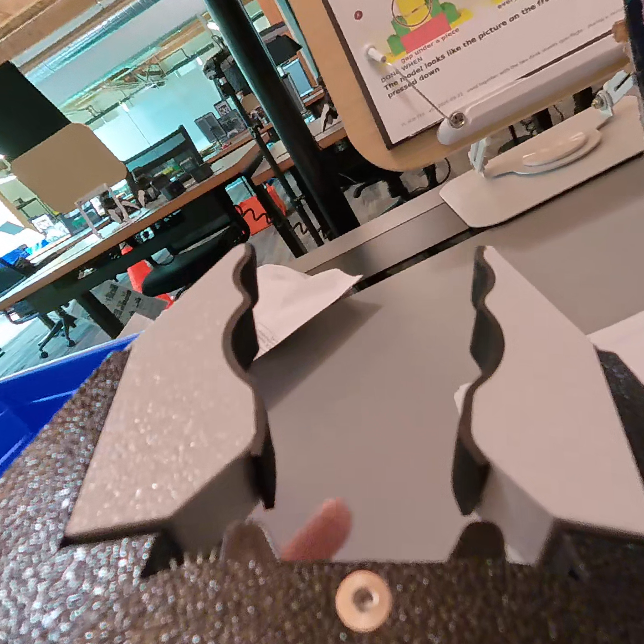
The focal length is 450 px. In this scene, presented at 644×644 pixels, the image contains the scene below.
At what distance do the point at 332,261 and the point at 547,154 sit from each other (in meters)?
0.251

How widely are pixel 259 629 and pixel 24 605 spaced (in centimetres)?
3.0

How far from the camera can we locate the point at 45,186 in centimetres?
170.2

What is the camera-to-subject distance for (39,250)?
4784mm

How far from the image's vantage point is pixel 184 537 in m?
0.067

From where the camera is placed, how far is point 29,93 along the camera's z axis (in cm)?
150.4

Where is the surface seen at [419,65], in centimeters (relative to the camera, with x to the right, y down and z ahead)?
(7.4, -19.2, 31.4)

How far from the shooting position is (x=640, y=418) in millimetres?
73

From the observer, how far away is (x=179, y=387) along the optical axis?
87 mm

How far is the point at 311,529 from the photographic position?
22.5 centimetres

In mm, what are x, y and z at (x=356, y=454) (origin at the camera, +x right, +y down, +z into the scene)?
(21, 73, 255)

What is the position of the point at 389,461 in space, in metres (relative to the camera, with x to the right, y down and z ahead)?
(0.037, 0.072, 0.237)

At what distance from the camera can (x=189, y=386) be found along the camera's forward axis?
8.7cm

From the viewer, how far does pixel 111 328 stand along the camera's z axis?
235.8cm
